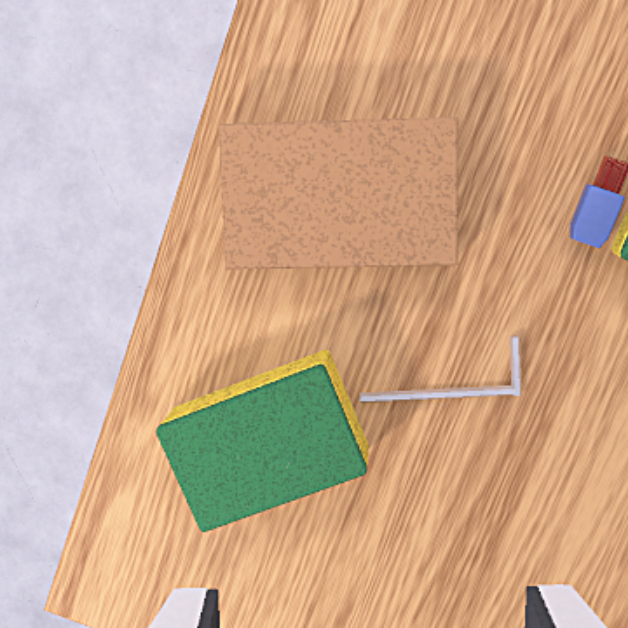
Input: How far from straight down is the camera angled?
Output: Approximately 12 deg
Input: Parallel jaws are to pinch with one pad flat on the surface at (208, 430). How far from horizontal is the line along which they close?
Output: Approximately 90 deg
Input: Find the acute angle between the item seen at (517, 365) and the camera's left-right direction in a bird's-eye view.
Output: Approximately 4 deg
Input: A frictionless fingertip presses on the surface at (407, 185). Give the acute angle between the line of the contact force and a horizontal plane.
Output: Approximately 90 deg
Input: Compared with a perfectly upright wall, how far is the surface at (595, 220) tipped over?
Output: Approximately 90 deg
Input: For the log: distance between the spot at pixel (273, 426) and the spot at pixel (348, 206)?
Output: Approximately 11.1 cm
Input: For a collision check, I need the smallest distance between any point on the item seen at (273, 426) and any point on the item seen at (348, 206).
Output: Approximately 4.6 cm
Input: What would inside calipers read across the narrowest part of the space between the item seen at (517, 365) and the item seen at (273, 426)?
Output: Approximately 0.4 cm
